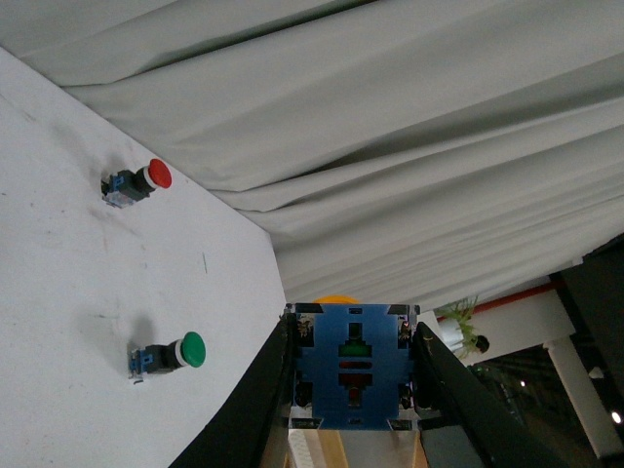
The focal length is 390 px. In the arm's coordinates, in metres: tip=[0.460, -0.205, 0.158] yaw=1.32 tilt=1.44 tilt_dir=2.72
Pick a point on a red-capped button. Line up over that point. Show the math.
Red-capped button: pixel (159, 171)
Where the gripper would land: (345, 321)
Error right in the image ≈ 0.008 m (as if seen from straight overhead; perspective puts the point's pixel left of the landing spot)
Error up in the image ≈ 0.282 m
Image right, in the arm's axes = (cos(yaw), sin(yaw)) = (cos(1.32), sin(1.32)) = (0.248, 0.969)
Image up, in the arm's axes = (-sin(yaw), cos(yaw)) = (-0.969, 0.248)
Move = error right * image right + error up * image up = 0.008 * (0.248, 0.969) + 0.282 * (-0.969, 0.248) = (-0.271, 0.078) m
New position = tip + move = (0.460, -0.205) + (-0.271, 0.078) = (0.189, -0.127) m
Length of the move = sqrt((-0.271)^2 + 0.078^2) = 0.282 m
Lined up before moving (within 0.02 m)? 0.282 >= 0.02, so no
